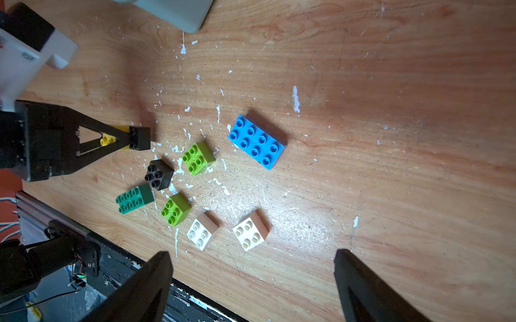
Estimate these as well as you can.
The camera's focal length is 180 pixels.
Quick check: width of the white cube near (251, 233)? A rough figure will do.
4 centimeters.

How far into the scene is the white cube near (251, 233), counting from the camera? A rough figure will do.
22 centimeters.

